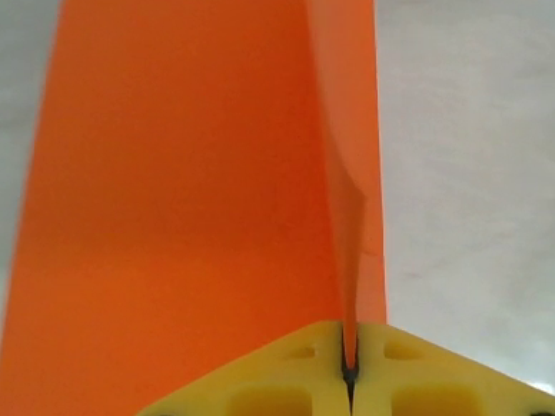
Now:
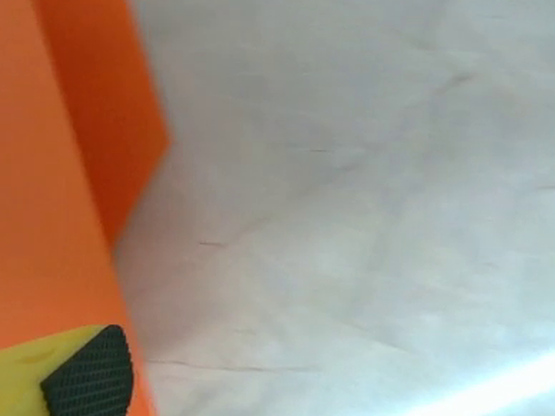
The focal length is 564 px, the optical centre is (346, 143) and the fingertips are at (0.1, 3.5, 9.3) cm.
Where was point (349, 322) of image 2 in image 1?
[487, 339]
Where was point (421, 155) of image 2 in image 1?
[548, 233]
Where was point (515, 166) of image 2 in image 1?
out of view
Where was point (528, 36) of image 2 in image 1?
out of view
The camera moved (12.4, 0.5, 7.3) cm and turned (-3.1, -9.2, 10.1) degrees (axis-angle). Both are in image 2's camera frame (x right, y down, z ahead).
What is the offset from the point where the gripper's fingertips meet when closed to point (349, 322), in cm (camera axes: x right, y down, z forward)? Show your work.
Same point in image 1: (487, 339)
Lens distortion: small
With the camera's turn undone = (487, 339) rotated by (3.1, 9.2, -10.1) degrees = (616, 279)
Parallax in x = 616 - 349 = 267 px
Pixels from centre = 616 - 346 = 270 px
Depth = (focal length * move right - pixels from centre * move ahead) / parallax = (564 * 12.4 - 270 * 7.3) / 267 = (6993.6 - 1971) / 267 = 5022.6 / 267 = 18.8 cm
Right of the camera = (x - centre x) * depth / focal length = (349 - 346) * 18.8 / 564 = 0.1 cm
Down from the camera = (y - centre y) * depth / focal length = (322 - 143) * 18.8 / 564 = 6.0 cm
Offset = (right, down, depth) - fingertips = (0.1, 6.0, 18.8) - (0.1, 3.5, 9.3) = (0.0, 2.5, 9.5) cm
Is that point where the fingertips would close? no
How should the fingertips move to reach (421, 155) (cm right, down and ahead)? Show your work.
Same point in image 1: (548, 233)
Lens distortion: small
With the camera's turn undone = (548, 233) rotated by (3.1, 9.2, -10.1) degrees = (667, 160)
Parallax in x = 667 - 421 = 246 px
Pixels from centre = 667 - 346 = 321 px
Depth = (focal length * move right - pixels from centre * move ahead) / parallax = (564 * 12.4 - 321 * 7.3) / 246 = (6993.6 - 2343.3) / 246 = 4650.3 / 246 = 18.9 cm
Right of the camera = (x - centre x) * depth / focal length = (421 - 346) * 18.9 / 564 = 2.5 cm
Down from the camera = (y - centre y) * depth / focal length = (155 - 143) * 18.9 / 564 = 0.4 cm
Offset = (right, down, depth) - fingertips = (2.5, 0.4, 18.9) - (0.1, 3.5, 9.3) = (2.4, -3.1, 9.6) cm
Is that point where the fingertips would close? no
